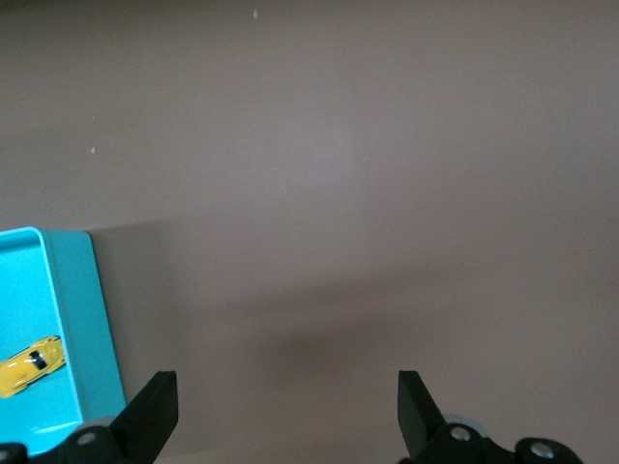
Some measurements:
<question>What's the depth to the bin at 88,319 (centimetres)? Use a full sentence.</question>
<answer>Measured from the camera, the bin at 88,319 is 47.1 centimeters away.</answer>
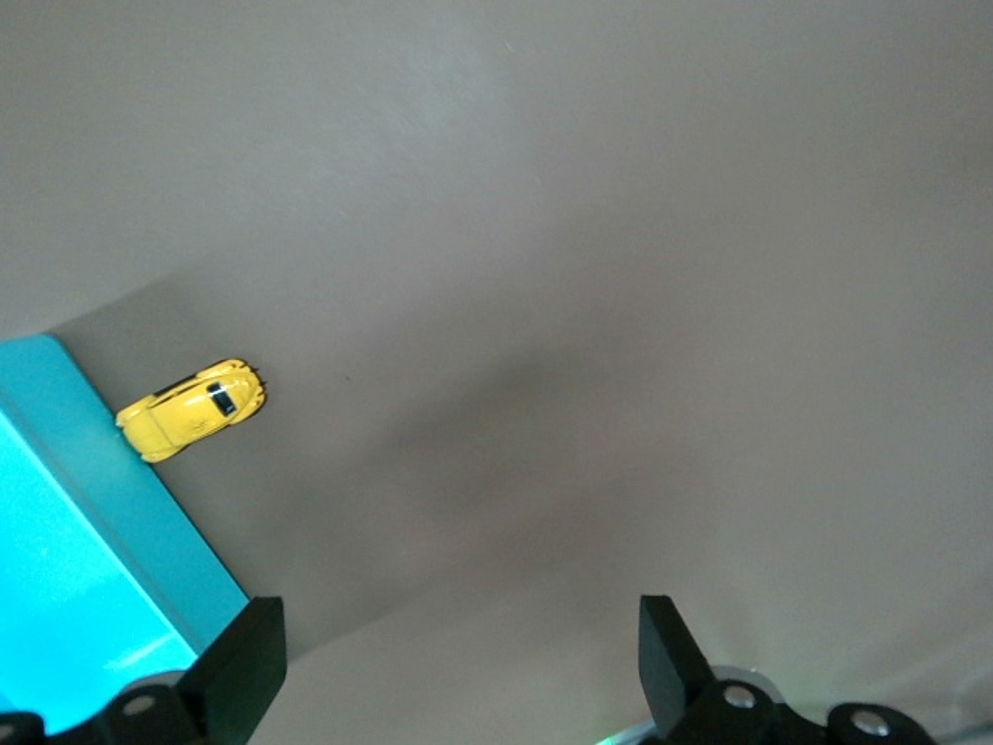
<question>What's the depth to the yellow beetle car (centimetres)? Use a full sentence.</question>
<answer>Measured from the camera, the yellow beetle car is 44.1 centimeters away.</answer>
